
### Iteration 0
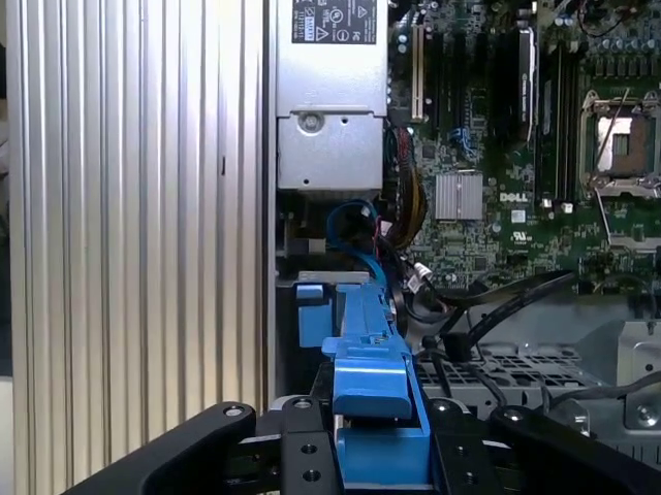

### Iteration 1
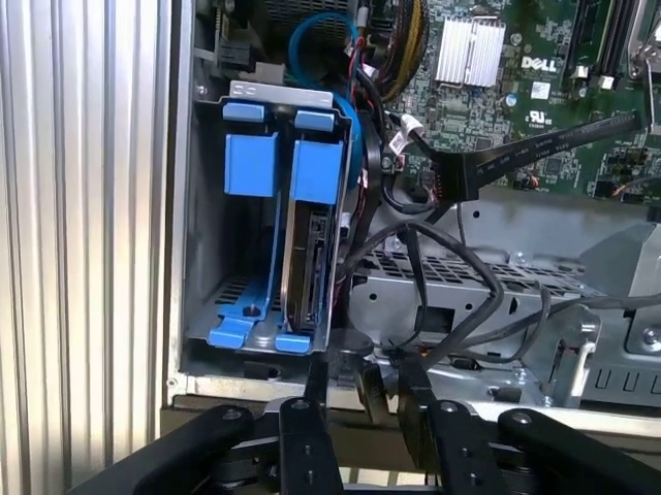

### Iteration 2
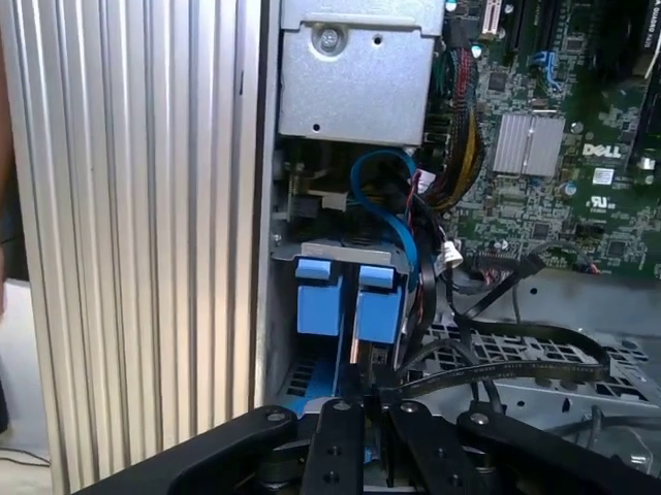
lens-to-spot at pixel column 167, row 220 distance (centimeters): 37
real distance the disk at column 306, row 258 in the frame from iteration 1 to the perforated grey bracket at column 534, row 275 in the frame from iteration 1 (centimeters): 20
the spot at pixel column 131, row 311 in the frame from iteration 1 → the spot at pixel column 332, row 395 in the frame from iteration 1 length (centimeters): 24
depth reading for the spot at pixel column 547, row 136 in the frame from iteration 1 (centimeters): 15
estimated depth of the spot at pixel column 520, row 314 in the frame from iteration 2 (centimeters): 34
